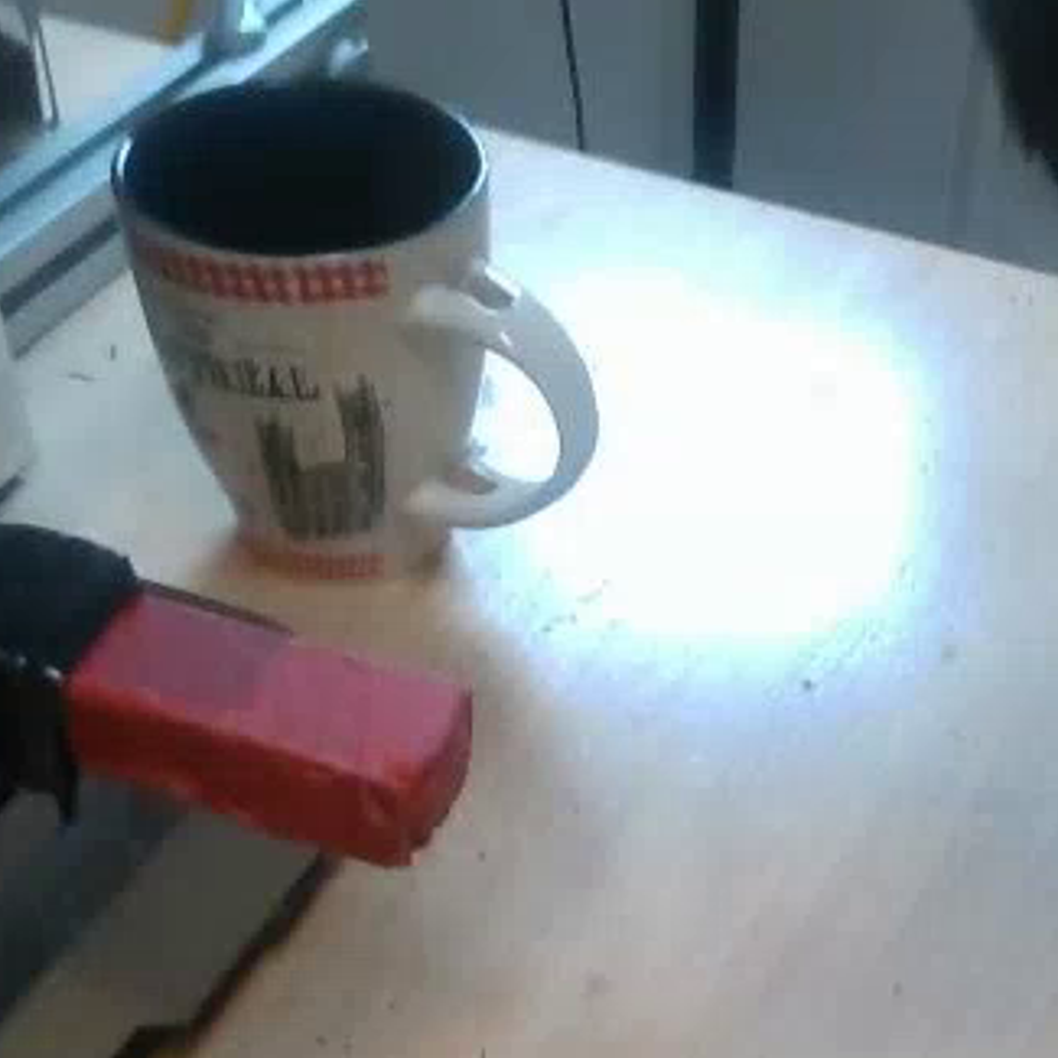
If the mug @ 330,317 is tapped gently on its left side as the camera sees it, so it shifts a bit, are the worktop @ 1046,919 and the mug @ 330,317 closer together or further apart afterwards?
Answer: Closer together.
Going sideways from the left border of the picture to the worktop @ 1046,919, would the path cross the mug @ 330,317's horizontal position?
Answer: Yes.
